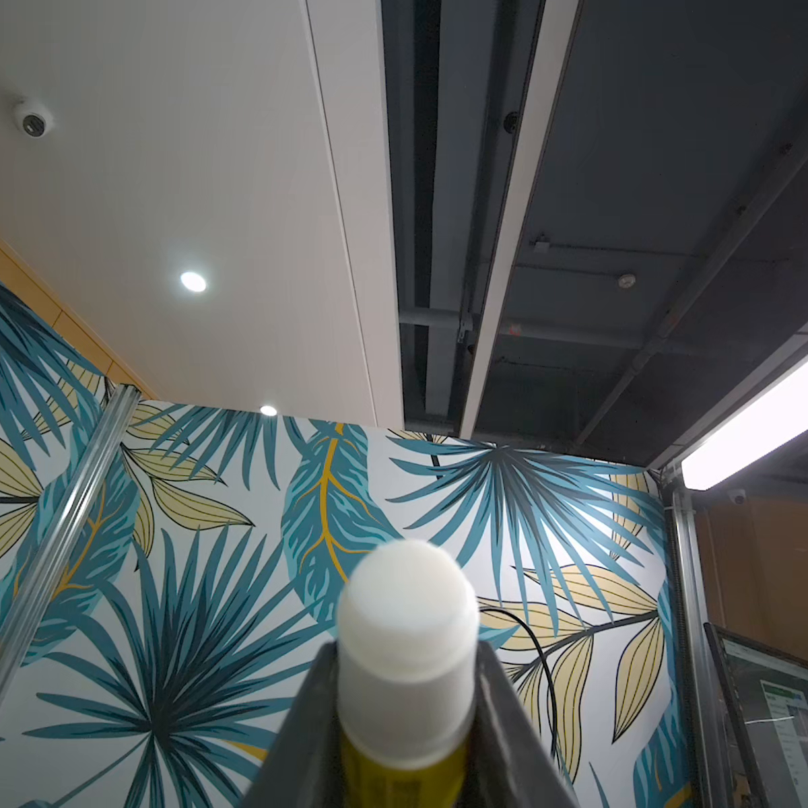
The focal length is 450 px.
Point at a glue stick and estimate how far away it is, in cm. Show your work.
Position in the image: (407, 607)
Edge pixels: (338, 673), (474, 673)
Apparent size = 474 - 338 = 136 px
True size ≈ 2.1 cm
Depth = focal length × true size / apparent size = 450 × 2.1 / 136 = 6.9 cm
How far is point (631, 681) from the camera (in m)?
0.67
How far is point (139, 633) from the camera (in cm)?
70.3
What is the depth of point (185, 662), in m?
0.68
